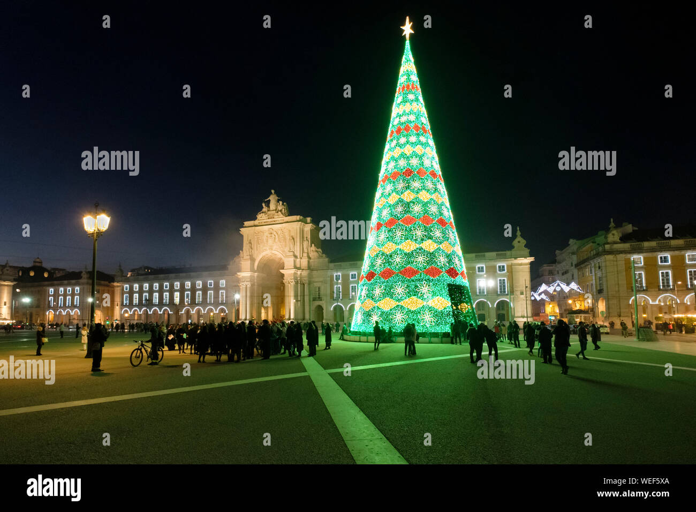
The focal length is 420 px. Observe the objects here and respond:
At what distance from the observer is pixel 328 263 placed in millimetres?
61281

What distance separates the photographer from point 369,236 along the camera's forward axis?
23578 mm

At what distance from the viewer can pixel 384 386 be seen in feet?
30.7

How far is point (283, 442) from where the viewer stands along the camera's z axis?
5.20 m

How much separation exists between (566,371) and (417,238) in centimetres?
1115

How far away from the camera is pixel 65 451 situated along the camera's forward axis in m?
4.94

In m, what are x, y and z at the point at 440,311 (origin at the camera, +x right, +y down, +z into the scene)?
(4.66, 2.83, 21.20)

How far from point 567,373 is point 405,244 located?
37.1 feet

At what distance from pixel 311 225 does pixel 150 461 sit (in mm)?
58125

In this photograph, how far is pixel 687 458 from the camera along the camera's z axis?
179 inches

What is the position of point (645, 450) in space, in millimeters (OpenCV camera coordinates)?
(3401, 2221, 4793)

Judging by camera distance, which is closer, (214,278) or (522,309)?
(522,309)

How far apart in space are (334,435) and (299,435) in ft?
1.50

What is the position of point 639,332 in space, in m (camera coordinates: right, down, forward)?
(18.59, 4.87, 26.78)

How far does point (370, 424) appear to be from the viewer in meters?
6.11

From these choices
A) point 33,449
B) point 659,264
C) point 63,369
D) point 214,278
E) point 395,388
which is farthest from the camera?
point 214,278

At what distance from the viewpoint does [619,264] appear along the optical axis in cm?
4791

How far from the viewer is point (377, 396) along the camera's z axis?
26.9ft

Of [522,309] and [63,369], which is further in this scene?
[522,309]

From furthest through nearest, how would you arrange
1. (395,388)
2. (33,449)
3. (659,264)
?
(659,264), (395,388), (33,449)

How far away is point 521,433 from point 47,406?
792 centimetres

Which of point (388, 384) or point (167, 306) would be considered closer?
point (388, 384)
